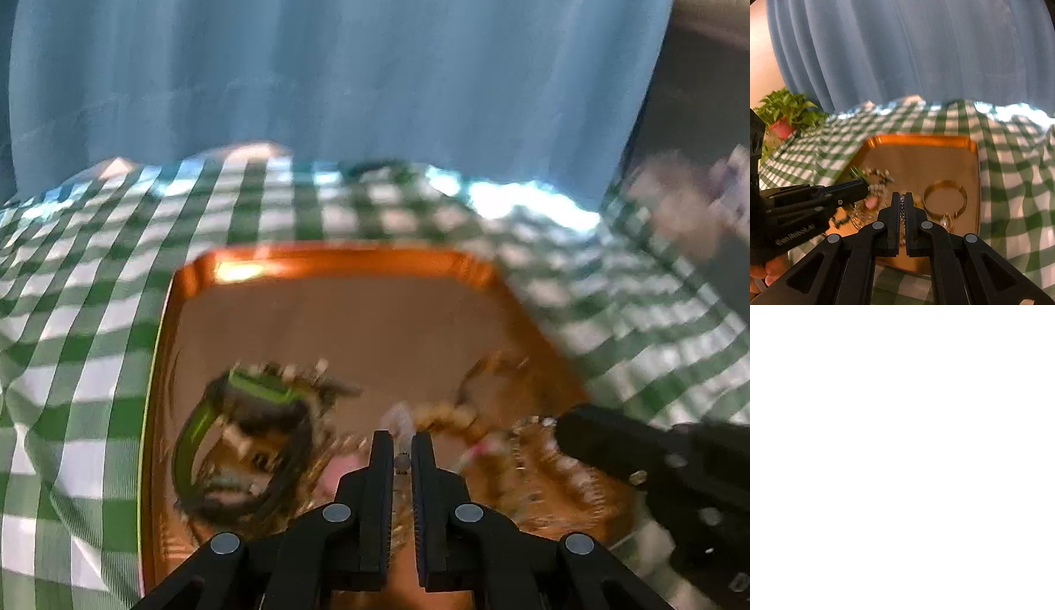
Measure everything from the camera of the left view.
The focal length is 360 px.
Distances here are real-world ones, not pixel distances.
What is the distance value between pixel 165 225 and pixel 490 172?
381 millimetres

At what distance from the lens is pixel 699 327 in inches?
12.58

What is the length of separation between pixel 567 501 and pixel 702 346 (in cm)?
32.4

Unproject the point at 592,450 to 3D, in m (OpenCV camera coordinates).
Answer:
(0.075, 0.048, 0.100)

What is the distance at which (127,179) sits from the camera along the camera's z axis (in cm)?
38.0

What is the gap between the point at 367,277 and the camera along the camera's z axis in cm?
27.8

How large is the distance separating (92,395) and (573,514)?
0.28 meters

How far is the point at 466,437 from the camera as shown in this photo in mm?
178

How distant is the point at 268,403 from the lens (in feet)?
0.45

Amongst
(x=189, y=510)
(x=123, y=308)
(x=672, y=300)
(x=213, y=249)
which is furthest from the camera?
(x=672, y=300)

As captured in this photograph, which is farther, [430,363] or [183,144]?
[183,144]

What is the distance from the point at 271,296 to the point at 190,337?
6.4cm

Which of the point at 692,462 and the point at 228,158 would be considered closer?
the point at 692,462

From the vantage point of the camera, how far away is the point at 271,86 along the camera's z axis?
1.221ft

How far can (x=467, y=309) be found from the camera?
27.0 centimetres

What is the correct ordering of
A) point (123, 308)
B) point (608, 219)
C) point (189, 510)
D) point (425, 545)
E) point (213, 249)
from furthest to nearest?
point (608, 219)
point (213, 249)
point (123, 308)
point (189, 510)
point (425, 545)

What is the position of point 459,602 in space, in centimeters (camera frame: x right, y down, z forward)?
(3.4, 12.5, 11.1)

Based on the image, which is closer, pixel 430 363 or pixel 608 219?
pixel 430 363

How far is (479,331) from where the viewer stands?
251mm

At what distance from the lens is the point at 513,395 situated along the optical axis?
0.21 metres

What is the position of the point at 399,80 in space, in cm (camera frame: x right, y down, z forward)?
(2.2, -24.9, 34.2)

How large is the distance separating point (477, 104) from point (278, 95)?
23.7 centimetres

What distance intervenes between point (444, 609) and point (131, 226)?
1.263ft
